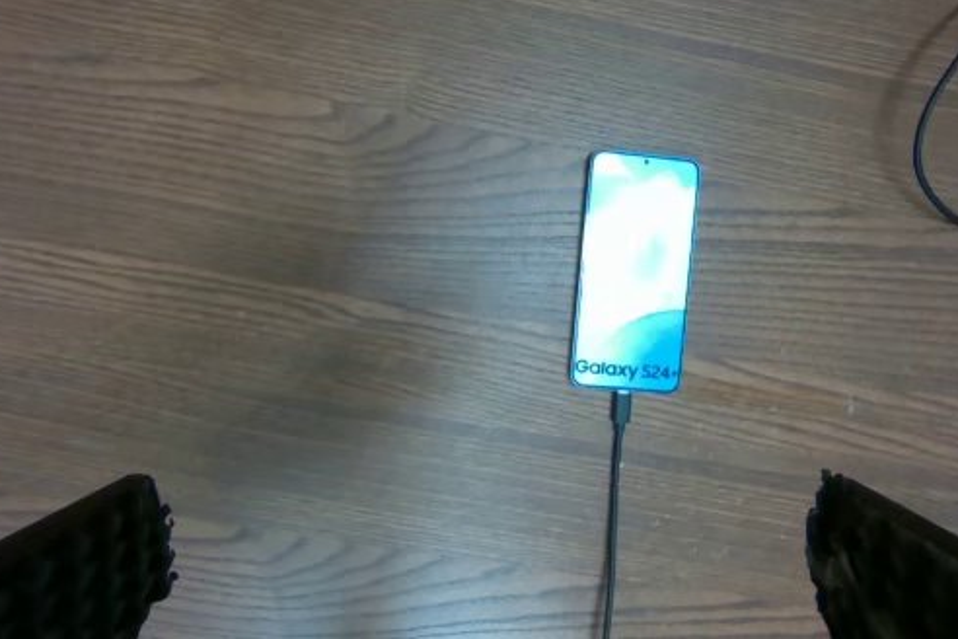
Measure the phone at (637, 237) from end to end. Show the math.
Actual span: about 15.6 cm
Edge pixels: (624, 389), (645, 154)
Span in the image = sqrt((645 - 624)^2 + (389 - 154)^2) = 236 px
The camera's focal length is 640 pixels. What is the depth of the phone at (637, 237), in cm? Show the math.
Depth = focal length * actual span / span in the image = 640 * 15.6 / 236 = 42.3 cm
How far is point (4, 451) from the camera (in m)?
0.399
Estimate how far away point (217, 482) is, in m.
0.410
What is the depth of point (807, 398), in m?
0.441
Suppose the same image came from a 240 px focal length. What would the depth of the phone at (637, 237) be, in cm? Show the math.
Depth = focal length * actual span / span in the image = 240 * 15.6 / 236 = 15.9 cm
